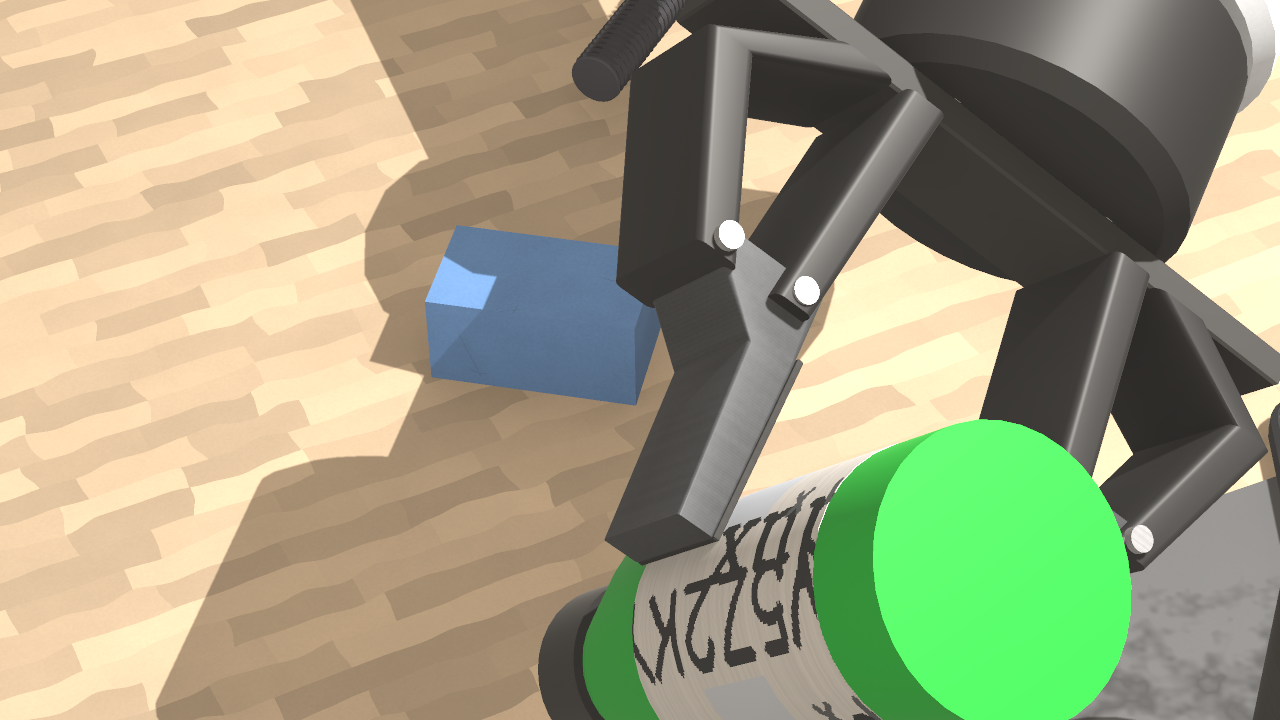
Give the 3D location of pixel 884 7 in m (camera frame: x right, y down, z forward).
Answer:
(0.040, -0.058, 0.458)

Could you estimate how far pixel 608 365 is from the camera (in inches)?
28.15

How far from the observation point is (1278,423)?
70.0 centimetres

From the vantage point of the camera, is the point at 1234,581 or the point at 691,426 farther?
the point at 1234,581

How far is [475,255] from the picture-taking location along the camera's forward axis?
727 mm

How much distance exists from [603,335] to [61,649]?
0.156 metres

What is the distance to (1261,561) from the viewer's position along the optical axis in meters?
0.676

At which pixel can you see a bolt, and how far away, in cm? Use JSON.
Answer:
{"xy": [623, 46], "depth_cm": 80.4}

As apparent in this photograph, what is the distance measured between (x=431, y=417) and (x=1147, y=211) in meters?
0.301

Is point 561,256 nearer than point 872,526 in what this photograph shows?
No

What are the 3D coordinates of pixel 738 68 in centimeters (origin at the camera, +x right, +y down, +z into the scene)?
(1.5, -4.5, 42.9)

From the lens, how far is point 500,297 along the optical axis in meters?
0.715

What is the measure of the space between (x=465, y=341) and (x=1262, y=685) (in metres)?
0.235

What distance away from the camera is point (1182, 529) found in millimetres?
452

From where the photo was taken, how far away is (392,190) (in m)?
0.790

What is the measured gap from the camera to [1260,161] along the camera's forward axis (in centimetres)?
79.4

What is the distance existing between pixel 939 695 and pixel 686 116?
107 mm

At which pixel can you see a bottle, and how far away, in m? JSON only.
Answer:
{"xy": [868, 597], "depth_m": 0.370}

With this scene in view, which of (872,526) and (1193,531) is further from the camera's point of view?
(1193,531)
